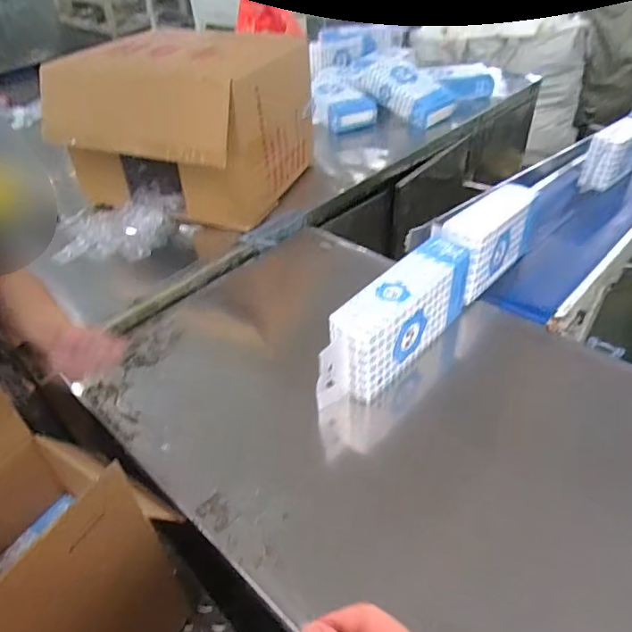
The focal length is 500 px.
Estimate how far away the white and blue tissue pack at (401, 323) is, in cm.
92.2
